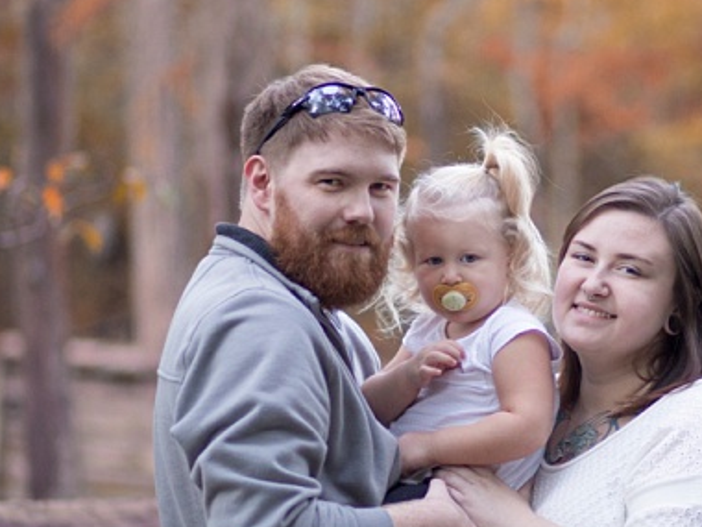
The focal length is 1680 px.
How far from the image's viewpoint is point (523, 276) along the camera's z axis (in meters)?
2.89

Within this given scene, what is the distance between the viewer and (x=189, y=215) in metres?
15.0

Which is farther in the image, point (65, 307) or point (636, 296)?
point (65, 307)

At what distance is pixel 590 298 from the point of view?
8.44 feet

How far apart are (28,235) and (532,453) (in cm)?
460

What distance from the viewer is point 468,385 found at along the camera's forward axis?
2693 mm

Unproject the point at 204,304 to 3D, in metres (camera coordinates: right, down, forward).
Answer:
(-0.20, 0.05, 2.29)

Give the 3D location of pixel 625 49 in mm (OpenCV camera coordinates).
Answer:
(2385, -1866, 14525)

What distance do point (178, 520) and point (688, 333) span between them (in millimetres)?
826

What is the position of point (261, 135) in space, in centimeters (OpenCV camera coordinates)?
(-13, -19, 249)

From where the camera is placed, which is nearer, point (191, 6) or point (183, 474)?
point (183, 474)

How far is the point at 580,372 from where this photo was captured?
2.72 meters

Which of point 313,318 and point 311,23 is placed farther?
point 311,23

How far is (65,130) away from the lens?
9.72 meters

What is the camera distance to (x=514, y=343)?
2602mm

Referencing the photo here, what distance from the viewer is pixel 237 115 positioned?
9621 mm

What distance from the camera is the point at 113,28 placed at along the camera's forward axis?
21.3 metres

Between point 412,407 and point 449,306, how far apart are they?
0.60 ft

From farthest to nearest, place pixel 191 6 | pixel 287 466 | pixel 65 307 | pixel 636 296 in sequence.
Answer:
1. pixel 191 6
2. pixel 65 307
3. pixel 636 296
4. pixel 287 466

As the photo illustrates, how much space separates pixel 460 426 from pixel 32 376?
728 centimetres

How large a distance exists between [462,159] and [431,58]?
19635mm

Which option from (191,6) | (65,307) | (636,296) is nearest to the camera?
(636,296)

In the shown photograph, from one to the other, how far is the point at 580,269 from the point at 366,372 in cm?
42
